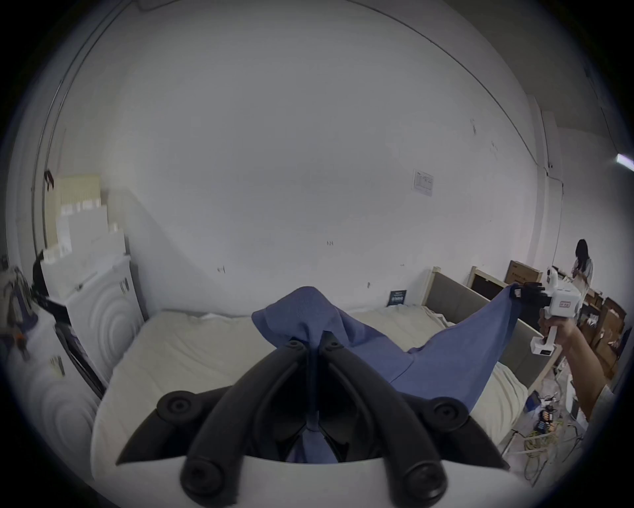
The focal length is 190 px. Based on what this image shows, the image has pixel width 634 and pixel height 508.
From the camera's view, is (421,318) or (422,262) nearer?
(421,318)

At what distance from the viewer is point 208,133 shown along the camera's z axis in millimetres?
768

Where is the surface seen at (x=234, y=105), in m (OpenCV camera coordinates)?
(-0.455, -0.820, 0.754)

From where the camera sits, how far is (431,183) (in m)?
1.20

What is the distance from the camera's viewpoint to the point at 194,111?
2.287 ft

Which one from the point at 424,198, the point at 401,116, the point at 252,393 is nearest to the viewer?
the point at 252,393

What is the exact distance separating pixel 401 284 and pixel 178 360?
5.003 feet

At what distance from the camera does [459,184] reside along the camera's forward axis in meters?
1.26

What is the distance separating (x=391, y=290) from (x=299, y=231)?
842 mm

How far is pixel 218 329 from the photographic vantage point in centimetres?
85.0

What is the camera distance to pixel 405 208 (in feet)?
3.93

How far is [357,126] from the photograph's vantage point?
37.66 inches

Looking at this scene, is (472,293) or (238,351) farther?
(472,293)

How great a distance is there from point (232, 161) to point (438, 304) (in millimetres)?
1700

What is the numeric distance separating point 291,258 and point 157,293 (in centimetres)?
95.9

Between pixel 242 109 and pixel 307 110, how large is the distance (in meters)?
0.37

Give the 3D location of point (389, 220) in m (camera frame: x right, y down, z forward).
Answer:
(0.489, -0.230, 1.193)

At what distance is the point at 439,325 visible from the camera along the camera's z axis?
1070mm

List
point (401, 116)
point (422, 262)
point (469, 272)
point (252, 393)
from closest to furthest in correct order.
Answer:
point (252, 393) < point (401, 116) < point (422, 262) < point (469, 272)

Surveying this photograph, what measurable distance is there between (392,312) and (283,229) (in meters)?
0.96

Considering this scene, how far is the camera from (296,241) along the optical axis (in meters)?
1.08

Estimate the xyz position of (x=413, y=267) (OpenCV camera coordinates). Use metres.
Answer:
(0.772, 0.105, 1.370)

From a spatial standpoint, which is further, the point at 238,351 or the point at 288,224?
the point at 288,224
